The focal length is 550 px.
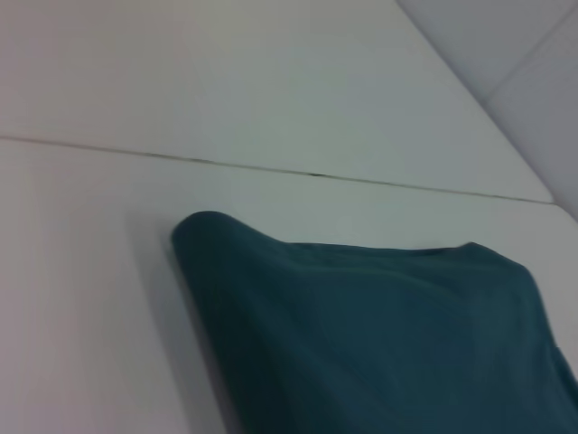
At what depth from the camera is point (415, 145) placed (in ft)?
1.986

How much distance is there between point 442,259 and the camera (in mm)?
449

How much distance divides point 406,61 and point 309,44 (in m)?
0.230

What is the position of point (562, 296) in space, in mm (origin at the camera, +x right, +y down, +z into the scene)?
(282, 76, 562)

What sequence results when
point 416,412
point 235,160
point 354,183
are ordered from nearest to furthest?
point 416,412
point 235,160
point 354,183

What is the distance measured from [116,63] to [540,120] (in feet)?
2.081

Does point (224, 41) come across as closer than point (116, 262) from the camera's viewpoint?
No

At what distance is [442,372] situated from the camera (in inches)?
14.02

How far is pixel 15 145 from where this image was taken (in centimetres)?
28.9

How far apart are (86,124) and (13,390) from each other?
171mm

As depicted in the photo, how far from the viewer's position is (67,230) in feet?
0.892

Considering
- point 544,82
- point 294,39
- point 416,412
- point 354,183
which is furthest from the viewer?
point 544,82

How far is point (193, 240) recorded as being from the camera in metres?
0.300

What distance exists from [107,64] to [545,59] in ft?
2.151

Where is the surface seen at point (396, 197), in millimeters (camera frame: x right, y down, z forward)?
(102, -21, 496)

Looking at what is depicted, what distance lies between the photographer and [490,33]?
854mm

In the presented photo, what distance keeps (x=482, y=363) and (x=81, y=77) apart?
330 millimetres

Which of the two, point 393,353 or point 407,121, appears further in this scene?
point 407,121

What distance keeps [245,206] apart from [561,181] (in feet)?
1.905

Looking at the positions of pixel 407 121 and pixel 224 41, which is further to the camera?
pixel 407 121

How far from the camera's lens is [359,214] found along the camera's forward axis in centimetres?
43.9

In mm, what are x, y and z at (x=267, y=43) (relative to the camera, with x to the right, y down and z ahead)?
(-16, -178, 557)

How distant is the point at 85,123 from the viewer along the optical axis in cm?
32.9
